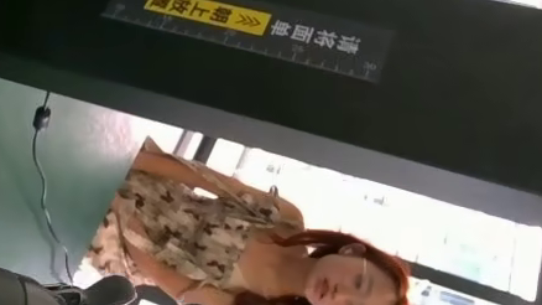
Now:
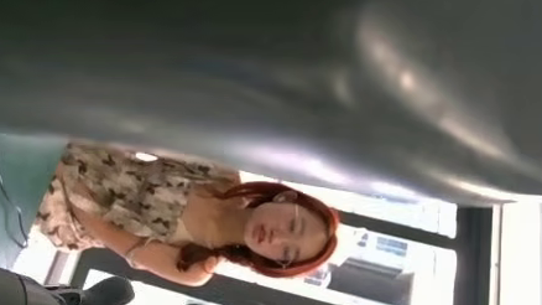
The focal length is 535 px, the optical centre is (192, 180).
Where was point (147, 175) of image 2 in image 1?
[206, 214]
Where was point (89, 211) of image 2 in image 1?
[142, 248]
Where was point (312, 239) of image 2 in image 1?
[380, 299]
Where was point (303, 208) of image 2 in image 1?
[372, 264]
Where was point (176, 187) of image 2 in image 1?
[234, 230]
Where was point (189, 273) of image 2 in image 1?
out of view
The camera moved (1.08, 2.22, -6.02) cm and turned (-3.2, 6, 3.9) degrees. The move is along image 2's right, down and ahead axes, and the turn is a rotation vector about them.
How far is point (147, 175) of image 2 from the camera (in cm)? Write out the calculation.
Same point in image 1: (206, 214)
Lens distortion: small
With the camera's turn undone = (206, 214) rotated by (3.2, -6, -3.9) degrees = (151, 185)
Shift in y = 185 − 175 = 10 px
Pixels from centre = 185 − 180 = 5 px
Depth = (focal length × move down − pixels from centre × move ahead) ÷ shift = (535 × 2.22 − 5 × (-6.02)) ÷ 10 = (1187.7 − (-30.1)) ÷ 10 = 1217.8 ÷ 10 = 121.8 cm
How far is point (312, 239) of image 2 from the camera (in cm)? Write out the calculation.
Same point in image 1: (380, 299)
Lens distortion: small
With the camera's turn undone = (380, 299) rotated by (3.2, -6, -3.9) degrees = (324, 254)
Shift in y = 254 − 239 = 15 px
Pixels from centre = 254 − 180 = 74 px
Depth = (focal length × move down − pixels from centre × move ahead) ÷ shift = (535 × 2.22 − 74 × (-6.02)) ÷ 15 = (1187.7 − (-445.48)) ÷ 15 = 1633.18 ÷ 15 = 108.9 cm
